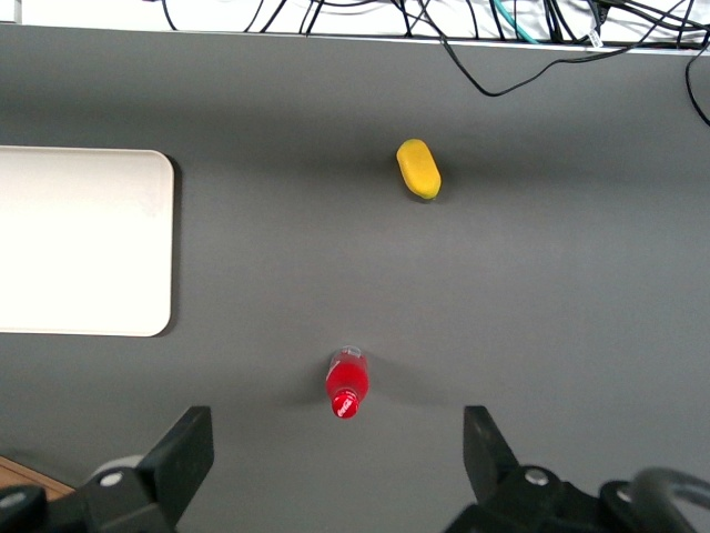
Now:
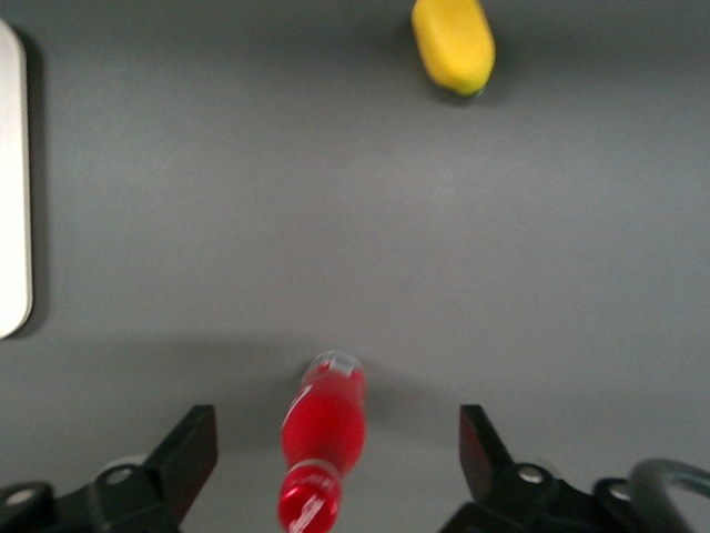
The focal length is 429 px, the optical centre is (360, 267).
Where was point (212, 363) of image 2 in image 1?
[276, 352]
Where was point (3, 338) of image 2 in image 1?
[153, 335]
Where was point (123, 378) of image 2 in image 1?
[222, 361]
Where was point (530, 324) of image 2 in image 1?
[466, 331]
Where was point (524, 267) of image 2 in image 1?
[461, 296]
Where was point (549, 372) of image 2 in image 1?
[477, 360]
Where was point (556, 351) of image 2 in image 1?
[481, 347]
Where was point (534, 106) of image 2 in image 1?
[467, 202]
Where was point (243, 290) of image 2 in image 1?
[295, 309]
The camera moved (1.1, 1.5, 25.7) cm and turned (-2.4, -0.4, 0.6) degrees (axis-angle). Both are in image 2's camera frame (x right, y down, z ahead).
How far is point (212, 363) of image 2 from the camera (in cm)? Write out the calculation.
In image 1: (276, 352)
Lens distortion: small
Without the rotation = (276, 352) rotated by (2.4, 0.4, -0.6) degrees = (281, 334)
Shift in x = 281 - 212 = 69 px
Pixels from centre = 281 - 360 = -79 px
Depth = (focal length · move right - pixels from centre · move ahead) / shift = (429 · 1.1 - (-79) · 25.7) / 69 = (471.9 - (-2030.3)) / 69 = 2502.2 / 69 = 36.3 cm
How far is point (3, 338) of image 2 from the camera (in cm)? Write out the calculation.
In image 1: (153, 335)
Lens distortion: small
Without the rotation = (153, 335) rotated by (2.4, 0.4, -0.6) degrees = (158, 319)
Shift in x = 158 - 3 = 155 px
Pixels from centre = 158 - 360 = -202 px
Depth = (focal length · move right - pixels from centre · move ahead) / shift = (429 · 1.1 - (-202) · 25.7) / 155 = (471.9 - (-5191.4)) / 155 = 5663.3 / 155 = 36.5 cm
